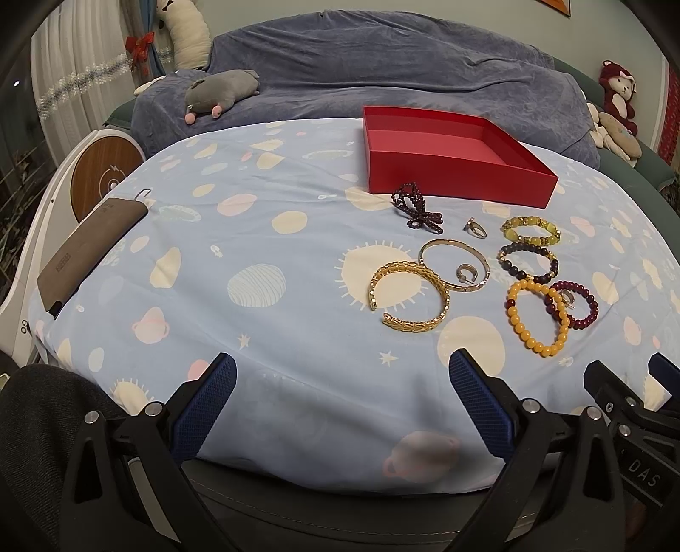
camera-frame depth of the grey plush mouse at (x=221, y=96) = 32.5 inches
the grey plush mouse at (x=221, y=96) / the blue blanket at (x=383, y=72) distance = 30.1 inches
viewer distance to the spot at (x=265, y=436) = 4.8 inches
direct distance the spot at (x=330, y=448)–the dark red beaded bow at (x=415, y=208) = 8.9 inches
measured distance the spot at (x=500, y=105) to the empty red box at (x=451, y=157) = 44.5 inches
